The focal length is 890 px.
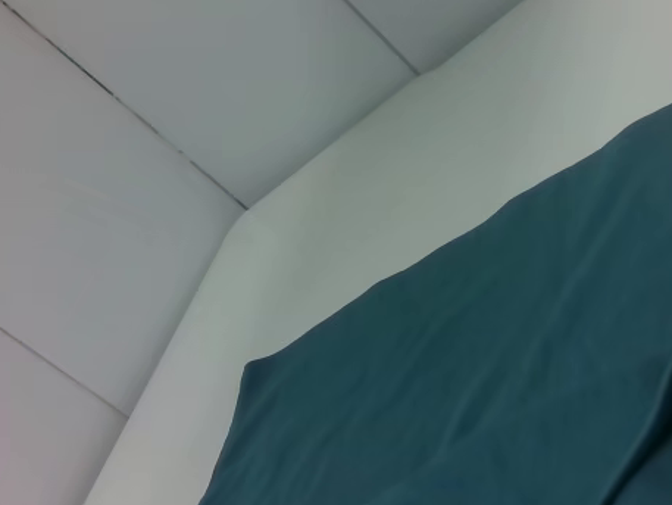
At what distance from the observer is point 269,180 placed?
127.4 centimetres

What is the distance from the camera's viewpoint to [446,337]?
604mm

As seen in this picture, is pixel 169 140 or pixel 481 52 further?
pixel 169 140

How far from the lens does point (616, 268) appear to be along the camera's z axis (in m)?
0.503

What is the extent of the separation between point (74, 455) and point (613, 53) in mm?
720

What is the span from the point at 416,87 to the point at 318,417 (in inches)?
20.30

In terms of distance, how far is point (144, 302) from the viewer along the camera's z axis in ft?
3.823

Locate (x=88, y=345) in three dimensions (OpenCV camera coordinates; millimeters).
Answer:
(-299, 112, 1090)

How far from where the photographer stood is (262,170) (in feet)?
4.146

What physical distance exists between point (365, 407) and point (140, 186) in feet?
2.271

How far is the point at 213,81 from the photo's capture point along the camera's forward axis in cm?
117.5

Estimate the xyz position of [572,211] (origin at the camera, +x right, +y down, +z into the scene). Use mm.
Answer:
(155, -27, 584)

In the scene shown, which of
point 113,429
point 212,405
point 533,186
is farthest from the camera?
point 113,429

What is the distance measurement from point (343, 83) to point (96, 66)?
13.40 inches

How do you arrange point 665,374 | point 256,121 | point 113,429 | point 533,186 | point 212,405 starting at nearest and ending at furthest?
point 665,374
point 533,186
point 212,405
point 113,429
point 256,121

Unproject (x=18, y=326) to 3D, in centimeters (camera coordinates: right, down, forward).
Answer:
(-36.5, 8.5, 103.8)

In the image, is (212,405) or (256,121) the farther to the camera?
(256,121)

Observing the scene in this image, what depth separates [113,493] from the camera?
93.2 cm

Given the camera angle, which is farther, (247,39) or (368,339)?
(247,39)

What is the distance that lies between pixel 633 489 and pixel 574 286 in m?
0.163

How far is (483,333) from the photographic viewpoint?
0.571 metres

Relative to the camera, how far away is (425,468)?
1.702 feet

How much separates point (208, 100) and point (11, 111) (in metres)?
0.246
